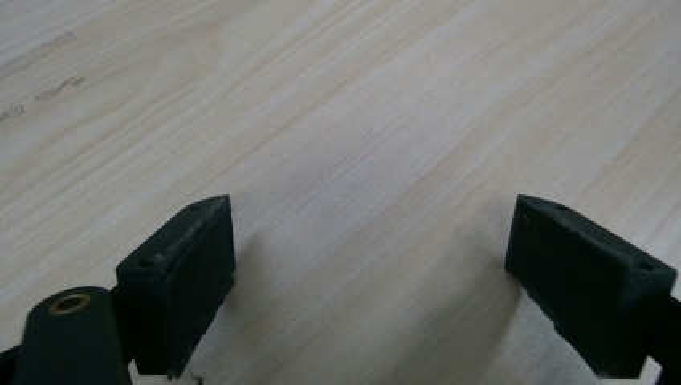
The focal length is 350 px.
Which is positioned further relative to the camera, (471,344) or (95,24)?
(95,24)

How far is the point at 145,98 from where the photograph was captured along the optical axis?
13.2 cm

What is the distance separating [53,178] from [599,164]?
186 millimetres

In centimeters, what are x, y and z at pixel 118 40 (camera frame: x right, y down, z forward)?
(-9.3, -6.4, 14.6)

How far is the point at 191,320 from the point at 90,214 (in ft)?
0.231

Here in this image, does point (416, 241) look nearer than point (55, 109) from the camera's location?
Yes

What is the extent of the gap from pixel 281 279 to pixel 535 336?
73mm

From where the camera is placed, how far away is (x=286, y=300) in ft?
0.329

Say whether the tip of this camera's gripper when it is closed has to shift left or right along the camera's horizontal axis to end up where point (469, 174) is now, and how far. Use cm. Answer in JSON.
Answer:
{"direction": "right", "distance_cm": 3.3}

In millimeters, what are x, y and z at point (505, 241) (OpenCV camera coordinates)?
(51, 15, 106)

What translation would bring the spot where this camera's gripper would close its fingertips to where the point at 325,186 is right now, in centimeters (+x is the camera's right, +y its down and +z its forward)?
(-1.5, -0.8, 0.3)

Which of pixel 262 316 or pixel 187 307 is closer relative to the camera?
pixel 187 307

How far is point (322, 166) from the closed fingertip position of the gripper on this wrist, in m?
0.023

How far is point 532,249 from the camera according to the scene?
8.1 cm

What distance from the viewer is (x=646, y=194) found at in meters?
0.111

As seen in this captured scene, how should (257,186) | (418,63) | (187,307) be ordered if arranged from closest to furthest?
(187,307)
(257,186)
(418,63)

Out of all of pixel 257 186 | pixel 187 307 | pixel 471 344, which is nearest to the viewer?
pixel 187 307

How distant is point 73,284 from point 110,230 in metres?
0.018

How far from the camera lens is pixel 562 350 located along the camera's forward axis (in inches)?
3.45

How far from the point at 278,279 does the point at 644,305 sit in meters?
0.083

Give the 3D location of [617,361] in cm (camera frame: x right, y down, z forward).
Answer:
(5.1, 3.1, 6.4)

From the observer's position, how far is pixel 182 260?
6.5cm

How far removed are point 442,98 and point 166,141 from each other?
102 mm

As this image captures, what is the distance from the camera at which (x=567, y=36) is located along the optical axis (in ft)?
0.461

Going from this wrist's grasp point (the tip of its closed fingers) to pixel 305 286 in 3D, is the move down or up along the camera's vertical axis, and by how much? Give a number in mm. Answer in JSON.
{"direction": "down", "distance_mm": 21}

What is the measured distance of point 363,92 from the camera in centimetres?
13.1

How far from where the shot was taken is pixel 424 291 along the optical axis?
0.101 meters
